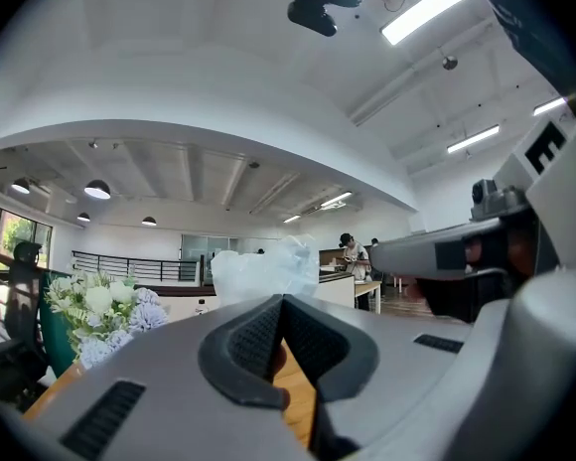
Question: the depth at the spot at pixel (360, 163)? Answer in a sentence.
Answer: Along the camera's viewing axis, the spot at pixel (360, 163) is 195 cm out.

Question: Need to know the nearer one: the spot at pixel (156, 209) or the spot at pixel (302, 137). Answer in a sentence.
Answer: Of the spot at pixel (156, 209) and the spot at pixel (302, 137), the shallower in depth is the spot at pixel (302, 137).

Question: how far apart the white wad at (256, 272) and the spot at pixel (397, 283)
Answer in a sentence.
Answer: The actual distance between the white wad at (256, 272) and the spot at pixel (397, 283) is close to 535 cm.

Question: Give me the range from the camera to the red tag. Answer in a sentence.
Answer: I don't see any red tag in this image.

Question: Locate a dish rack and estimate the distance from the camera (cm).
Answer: I can't see the dish rack here.

